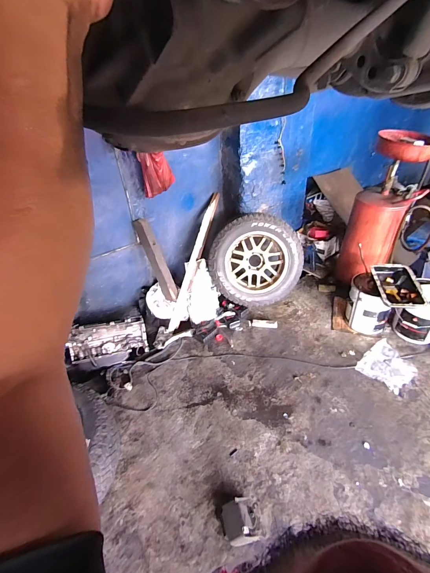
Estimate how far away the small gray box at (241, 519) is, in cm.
118.0
